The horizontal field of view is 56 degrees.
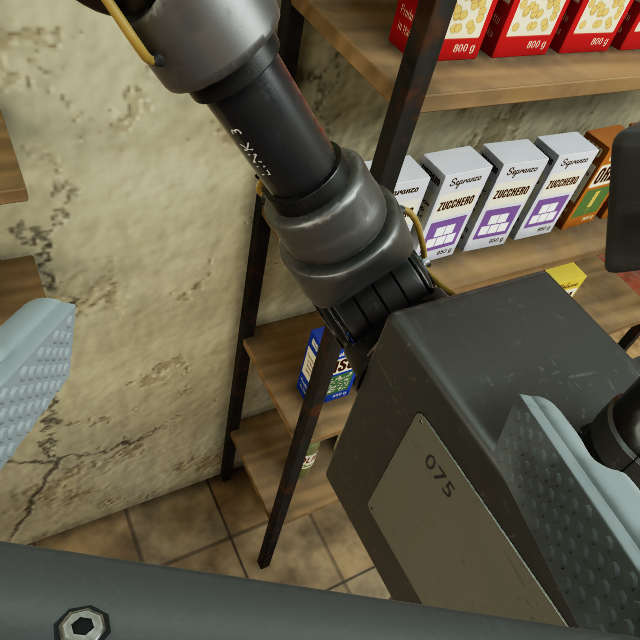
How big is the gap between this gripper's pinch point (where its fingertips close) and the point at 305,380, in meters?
1.099

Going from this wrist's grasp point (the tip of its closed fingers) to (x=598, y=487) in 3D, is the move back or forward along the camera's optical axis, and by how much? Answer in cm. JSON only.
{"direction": "back", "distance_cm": 3.1}

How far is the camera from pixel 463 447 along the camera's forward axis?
1.379 feet

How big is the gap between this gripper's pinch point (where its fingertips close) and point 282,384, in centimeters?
115.4

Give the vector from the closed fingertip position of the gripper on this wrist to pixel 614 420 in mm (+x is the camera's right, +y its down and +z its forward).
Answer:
(189, 46, 222)

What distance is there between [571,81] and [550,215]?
403 millimetres

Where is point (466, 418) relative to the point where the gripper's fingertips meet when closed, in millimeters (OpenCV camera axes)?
(106, 52, 262)

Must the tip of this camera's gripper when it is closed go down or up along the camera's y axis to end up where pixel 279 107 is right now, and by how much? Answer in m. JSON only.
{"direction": "up", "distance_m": 0.162}

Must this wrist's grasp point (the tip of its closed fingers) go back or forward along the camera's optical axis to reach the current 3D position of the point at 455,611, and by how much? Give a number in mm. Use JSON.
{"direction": "back", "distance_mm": 86}

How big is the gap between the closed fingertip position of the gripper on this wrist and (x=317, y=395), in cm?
93.8

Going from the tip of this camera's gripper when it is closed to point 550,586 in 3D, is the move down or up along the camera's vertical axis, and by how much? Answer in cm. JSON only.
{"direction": "down", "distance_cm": 15.0}

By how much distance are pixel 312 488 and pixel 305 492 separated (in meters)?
0.023

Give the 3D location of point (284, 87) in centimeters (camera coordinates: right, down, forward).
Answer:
(-2.4, -15.9, 41.1)

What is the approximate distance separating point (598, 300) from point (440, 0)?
1315 millimetres

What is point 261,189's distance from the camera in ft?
1.682

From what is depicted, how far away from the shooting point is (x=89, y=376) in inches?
49.40

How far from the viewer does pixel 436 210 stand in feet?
3.151

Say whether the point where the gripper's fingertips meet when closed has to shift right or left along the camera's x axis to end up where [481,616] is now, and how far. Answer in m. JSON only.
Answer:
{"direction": "right", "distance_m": 0.023}

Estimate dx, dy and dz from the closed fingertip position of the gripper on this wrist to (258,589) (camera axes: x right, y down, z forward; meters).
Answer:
(-0.001, 0.011, -0.090)

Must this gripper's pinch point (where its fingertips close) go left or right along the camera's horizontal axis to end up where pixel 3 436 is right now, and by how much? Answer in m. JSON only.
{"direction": "left", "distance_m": 0.052}
